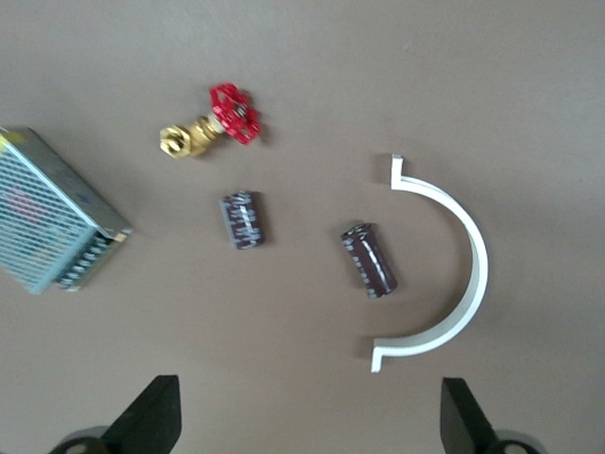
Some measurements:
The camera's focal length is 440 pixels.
**Question:** If the gripper was sweeping leftward in the camera view to line up with the metal power supply and stopped now, which describes its error, stopped short or overshot?
**Answer:** stopped short

**Question:** Treating the image as a 2D array with row 0 at the bottom, is the dark brown electrolytic capacitor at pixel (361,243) in a higher-numbered row than the red handwheel?
**Answer:** no

**Question:** Calling sorted(objects, key=lambda o: o.y) on pixel coordinates with y pointing down, which is first, the dark brown electrolytic capacitor or the red handwheel?
**Answer:** the red handwheel

**Question:** If we cropped this photo down to only its left half, would the metal power supply still be in it?
**Answer:** yes

**Question:** Putting the red handwheel and the dark brown electrolytic capacitor in a lunchbox without changing their sideways order in the image, on which side does the dark brown electrolytic capacitor end up: left or right?
**Answer:** right

**Question:** If I'm facing the camera, should I look to my right or left of the red handwheel to find the dark brown electrolytic capacitor?
**Answer:** left

